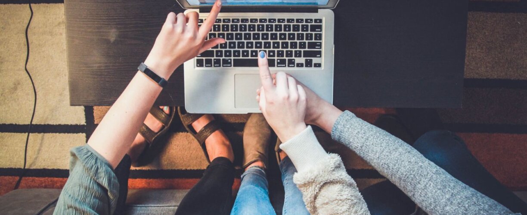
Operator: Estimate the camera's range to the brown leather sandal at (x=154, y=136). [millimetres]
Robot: 1129 millimeters
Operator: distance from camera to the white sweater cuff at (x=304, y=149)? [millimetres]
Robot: 736 millimeters
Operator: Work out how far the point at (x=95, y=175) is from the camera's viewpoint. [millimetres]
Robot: 667 millimeters
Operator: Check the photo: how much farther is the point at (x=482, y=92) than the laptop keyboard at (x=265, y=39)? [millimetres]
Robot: 353 millimeters
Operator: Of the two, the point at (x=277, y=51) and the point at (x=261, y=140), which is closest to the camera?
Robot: the point at (x=277, y=51)
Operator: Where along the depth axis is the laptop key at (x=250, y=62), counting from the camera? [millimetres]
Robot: 797 millimeters
